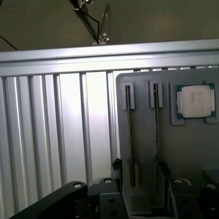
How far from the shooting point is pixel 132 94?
0.229m

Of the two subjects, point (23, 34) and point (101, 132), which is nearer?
point (101, 132)

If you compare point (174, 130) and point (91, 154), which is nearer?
point (174, 130)

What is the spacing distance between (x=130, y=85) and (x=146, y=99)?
34 millimetres

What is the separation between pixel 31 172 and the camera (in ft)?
0.920

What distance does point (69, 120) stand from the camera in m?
0.271

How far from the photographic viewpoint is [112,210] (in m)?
0.078

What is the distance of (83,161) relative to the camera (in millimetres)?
272

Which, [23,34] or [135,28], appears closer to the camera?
[135,28]

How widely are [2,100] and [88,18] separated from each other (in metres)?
0.329

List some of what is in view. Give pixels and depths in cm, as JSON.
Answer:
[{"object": "processor", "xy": [194, 101], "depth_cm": 22.7}]

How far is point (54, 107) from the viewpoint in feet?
0.892

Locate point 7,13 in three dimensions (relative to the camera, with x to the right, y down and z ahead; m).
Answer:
(-0.656, -0.615, 1.196)

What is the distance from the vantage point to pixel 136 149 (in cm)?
24.9

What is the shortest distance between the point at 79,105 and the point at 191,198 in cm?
20.8

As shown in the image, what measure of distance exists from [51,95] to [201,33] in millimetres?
1126

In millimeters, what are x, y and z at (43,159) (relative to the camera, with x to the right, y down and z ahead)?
(-99, 75, 278)

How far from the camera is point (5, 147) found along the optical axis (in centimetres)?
28.3
